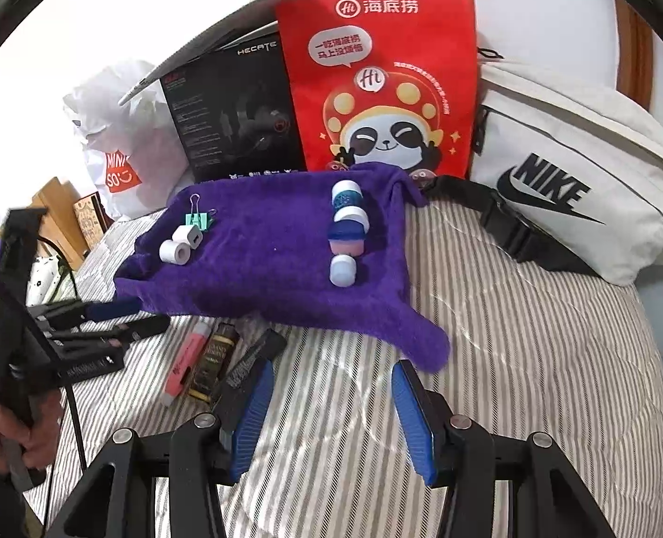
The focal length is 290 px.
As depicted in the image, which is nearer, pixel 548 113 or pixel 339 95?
pixel 548 113

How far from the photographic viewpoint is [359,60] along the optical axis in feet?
0.902

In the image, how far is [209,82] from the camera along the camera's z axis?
325 millimetres

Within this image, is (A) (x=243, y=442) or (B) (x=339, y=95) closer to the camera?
(A) (x=243, y=442)

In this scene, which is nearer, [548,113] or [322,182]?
[548,113]

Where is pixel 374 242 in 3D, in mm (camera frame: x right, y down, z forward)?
(46, -29, 307)

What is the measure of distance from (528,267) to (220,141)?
45.8 cm

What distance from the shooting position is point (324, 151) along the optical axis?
1.214 feet

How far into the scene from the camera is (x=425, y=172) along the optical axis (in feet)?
1.183

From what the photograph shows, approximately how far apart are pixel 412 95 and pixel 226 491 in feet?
1.408

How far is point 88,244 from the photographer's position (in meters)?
0.731

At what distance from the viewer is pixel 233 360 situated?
0.764 ft

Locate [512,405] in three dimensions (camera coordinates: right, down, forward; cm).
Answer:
(13.9, 10.1, 16.9)

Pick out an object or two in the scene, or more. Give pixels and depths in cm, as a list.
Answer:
- striped bedding (491, 349): 20.6 cm

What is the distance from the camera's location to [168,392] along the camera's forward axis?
8.19 inches

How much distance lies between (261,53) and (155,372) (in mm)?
397

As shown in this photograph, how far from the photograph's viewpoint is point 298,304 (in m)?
0.227

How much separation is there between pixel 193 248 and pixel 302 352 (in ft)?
0.709
